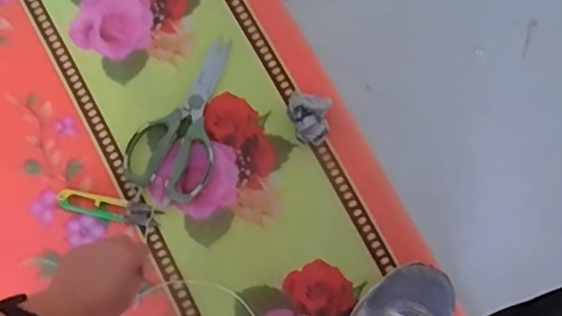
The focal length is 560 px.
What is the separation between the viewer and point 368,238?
2.145ft

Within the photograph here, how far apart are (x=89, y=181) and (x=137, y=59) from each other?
16.2 centimetres

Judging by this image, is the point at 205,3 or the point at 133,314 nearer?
the point at 133,314

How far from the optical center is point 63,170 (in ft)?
2.218

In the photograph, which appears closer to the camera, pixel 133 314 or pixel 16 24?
pixel 133 314

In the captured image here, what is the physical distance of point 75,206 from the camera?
66.3 centimetres

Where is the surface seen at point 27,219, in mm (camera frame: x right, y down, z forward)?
(-303, 73, 669)

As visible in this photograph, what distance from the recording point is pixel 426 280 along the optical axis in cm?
60.4

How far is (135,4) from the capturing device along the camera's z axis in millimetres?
710

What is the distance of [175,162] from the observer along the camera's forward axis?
66.3cm

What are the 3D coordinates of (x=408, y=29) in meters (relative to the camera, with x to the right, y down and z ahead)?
(0.158, -0.160, 0.696)

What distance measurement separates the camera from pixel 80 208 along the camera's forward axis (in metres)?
0.663

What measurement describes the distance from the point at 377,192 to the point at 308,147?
0.101 metres

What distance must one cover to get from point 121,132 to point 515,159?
46.9cm

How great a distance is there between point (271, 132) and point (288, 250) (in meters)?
0.142

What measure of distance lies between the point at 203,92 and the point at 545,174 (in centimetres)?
41.8

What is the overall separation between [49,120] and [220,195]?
9.23 inches

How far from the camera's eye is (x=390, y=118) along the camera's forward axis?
68.7 cm

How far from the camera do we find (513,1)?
0.705 meters

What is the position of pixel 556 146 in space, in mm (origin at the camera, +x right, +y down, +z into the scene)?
(329, -14, 669)
